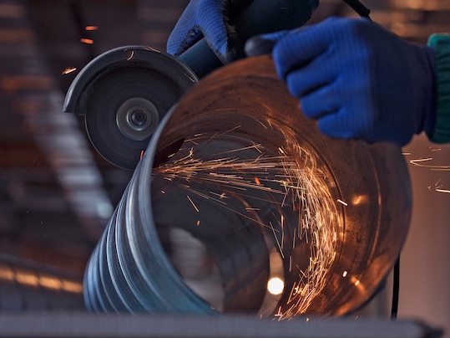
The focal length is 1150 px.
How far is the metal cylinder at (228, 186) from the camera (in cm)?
112.8
